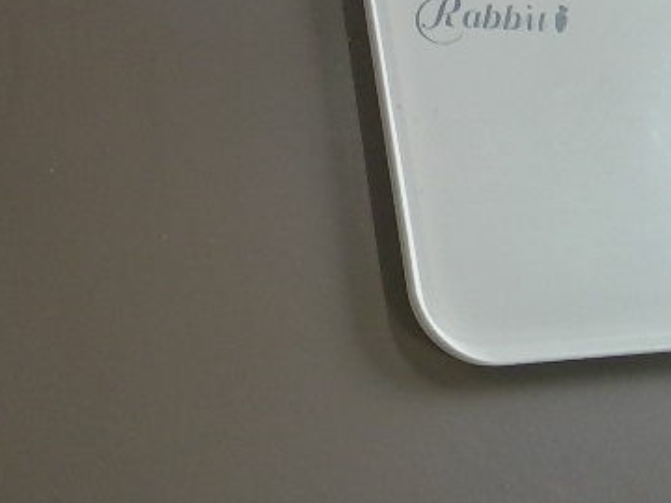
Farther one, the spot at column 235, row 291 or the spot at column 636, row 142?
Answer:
spot at column 636, row 142
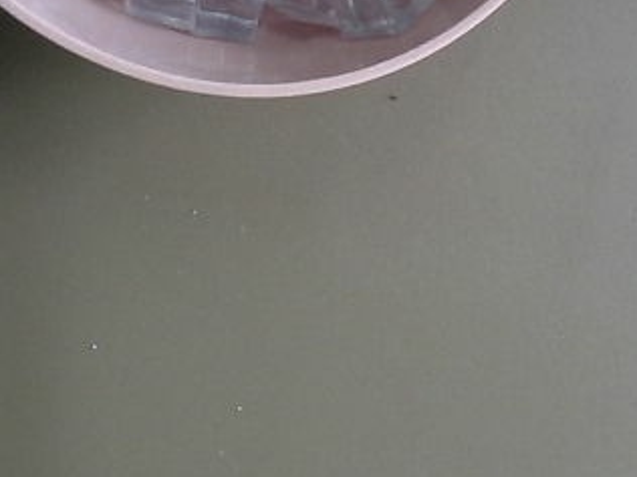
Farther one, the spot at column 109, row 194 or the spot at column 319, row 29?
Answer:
spot at column 109, row 194
